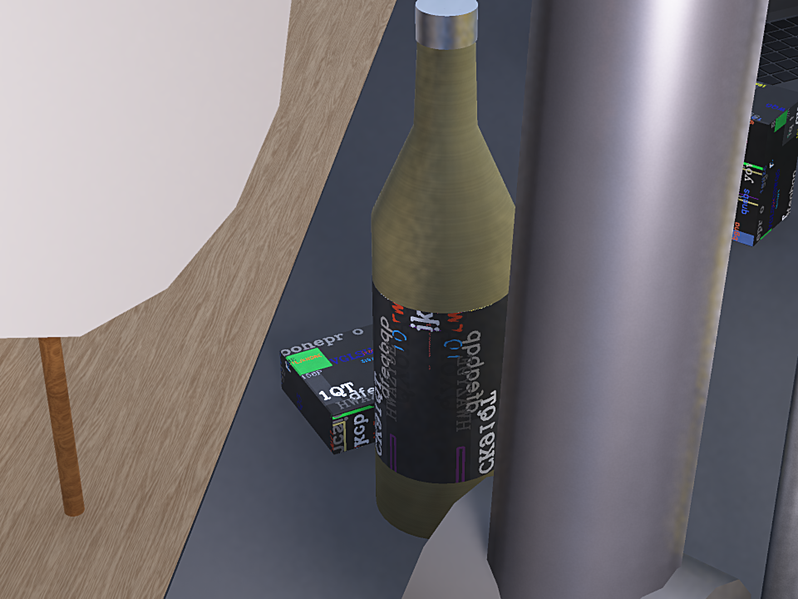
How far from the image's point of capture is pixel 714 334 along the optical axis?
0.561 m

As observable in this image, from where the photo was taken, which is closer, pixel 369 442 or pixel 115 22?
pixel 115 22

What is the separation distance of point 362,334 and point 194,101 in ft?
2.342

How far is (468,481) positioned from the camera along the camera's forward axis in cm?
86.8

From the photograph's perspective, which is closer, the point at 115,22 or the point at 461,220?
the point at 115,22

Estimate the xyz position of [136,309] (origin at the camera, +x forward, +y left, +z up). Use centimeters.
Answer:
(263.5, 43.5, -1.6)

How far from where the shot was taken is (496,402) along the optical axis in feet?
2.797

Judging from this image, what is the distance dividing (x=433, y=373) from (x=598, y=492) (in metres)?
0.268

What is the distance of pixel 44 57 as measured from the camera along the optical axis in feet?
0.874

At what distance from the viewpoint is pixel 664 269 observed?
0.525m

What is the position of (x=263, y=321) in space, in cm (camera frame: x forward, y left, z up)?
(260.1, 22.1, -3.6)

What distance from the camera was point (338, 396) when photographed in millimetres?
952

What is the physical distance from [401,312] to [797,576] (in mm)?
237

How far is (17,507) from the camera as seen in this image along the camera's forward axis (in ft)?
7.214

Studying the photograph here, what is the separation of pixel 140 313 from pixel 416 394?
1.839 m

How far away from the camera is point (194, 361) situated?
2.503m

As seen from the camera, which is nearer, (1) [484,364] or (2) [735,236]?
(1) [484,364]
